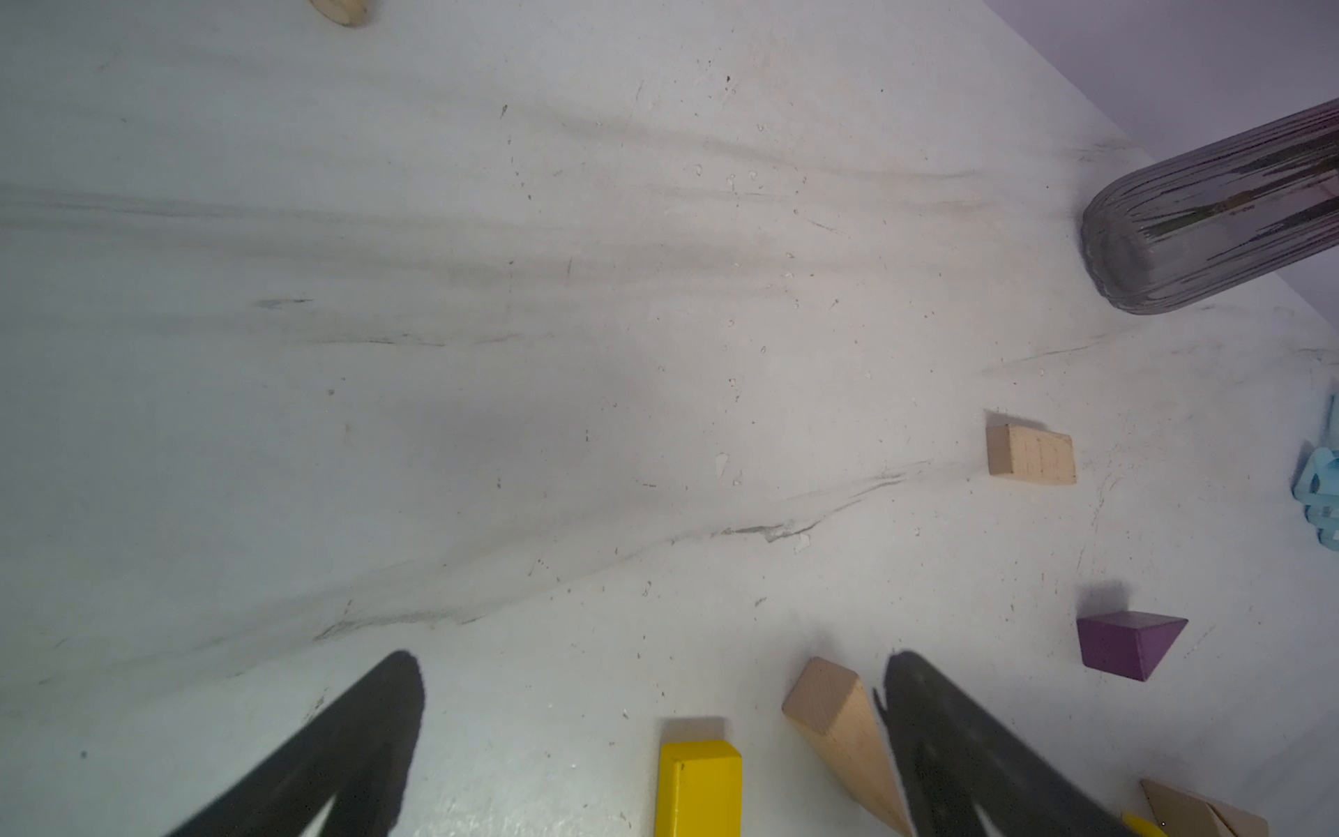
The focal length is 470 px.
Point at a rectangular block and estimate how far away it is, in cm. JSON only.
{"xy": [1029, 455], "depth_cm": 27.4}
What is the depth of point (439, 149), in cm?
19.2
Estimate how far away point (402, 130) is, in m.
0.188
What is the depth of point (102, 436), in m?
0.140
